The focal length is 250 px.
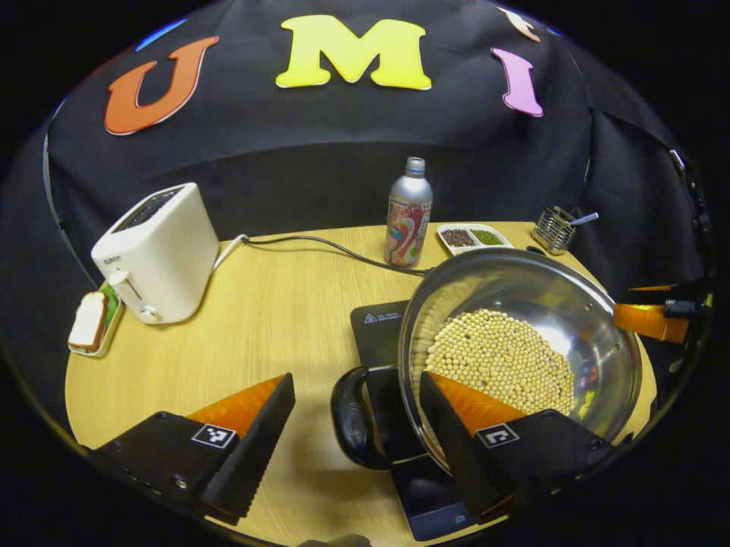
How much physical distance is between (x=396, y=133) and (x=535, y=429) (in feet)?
1.901

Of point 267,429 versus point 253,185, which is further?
point 253,185

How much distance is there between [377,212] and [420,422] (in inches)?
21.29

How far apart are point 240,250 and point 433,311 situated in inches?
14.02

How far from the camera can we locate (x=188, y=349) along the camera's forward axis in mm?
234

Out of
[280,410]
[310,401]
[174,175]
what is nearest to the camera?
[280,410]

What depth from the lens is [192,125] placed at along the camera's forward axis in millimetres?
304

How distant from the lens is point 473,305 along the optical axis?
0.771 ft

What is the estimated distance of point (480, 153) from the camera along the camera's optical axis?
506 mm

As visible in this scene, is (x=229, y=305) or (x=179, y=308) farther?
(x=229, y=305)

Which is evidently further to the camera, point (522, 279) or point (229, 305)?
point (229, 305)

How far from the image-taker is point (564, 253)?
0.426 m

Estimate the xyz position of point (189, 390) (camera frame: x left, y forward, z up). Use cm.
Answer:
(19.9, 19.2, -15.0)

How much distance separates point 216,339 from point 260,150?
0.410 meters

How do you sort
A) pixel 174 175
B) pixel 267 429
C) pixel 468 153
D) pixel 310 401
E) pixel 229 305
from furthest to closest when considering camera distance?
pixel 468 153
pixel 174 175
pixel 229 305
pixel 310 401
pixel 267 429

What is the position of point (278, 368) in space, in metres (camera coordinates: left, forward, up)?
(0.094, 0.236, -0.118)

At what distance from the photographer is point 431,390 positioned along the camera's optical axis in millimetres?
119

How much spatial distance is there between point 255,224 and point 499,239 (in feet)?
1.719

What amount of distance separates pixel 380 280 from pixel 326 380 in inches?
7.05

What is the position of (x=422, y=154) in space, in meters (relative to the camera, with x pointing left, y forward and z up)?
(-0.137, 0.506, 0.322)

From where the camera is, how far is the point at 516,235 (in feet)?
1.546

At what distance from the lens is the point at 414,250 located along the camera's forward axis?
35.0 centimetres

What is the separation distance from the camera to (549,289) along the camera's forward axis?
22.1 centimetres
